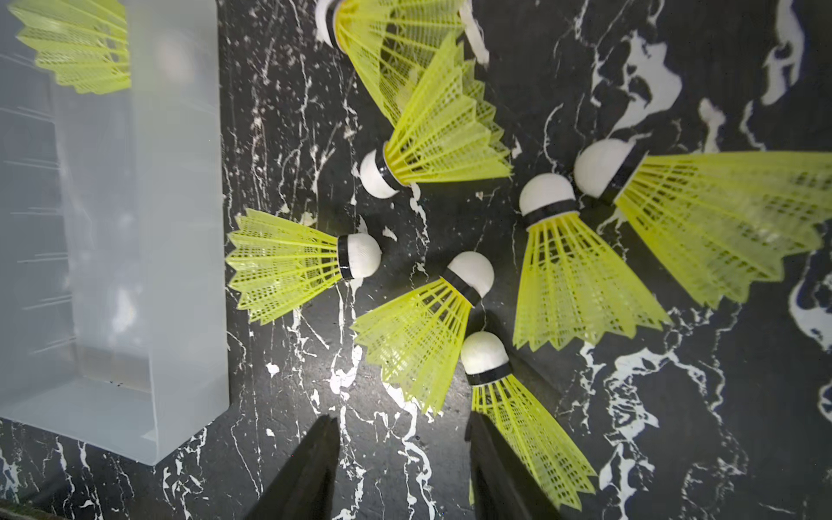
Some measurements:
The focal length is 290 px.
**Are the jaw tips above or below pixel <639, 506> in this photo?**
above

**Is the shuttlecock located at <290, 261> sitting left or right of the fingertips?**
left

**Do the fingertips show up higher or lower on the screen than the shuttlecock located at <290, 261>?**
lower

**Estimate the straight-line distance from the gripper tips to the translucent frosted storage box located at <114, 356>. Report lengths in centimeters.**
about 31.2 cm

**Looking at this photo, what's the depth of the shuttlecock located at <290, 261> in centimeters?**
about 16.4 cm

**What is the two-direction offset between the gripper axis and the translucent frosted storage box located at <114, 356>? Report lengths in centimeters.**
left 26.3 cm, down 9.9 cm

